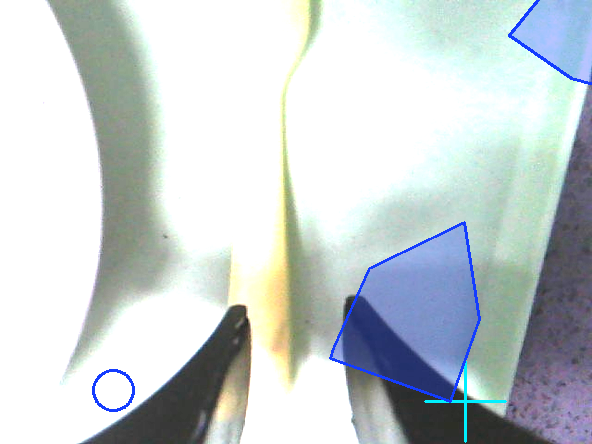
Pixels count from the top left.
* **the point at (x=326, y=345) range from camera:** 14.7 cm
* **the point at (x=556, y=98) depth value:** 13.1 cm
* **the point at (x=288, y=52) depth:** 12.9 cm
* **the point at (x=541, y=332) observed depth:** 14.5 cm
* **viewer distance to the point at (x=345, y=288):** 14.4 cm
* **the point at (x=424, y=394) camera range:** 7.2 cm
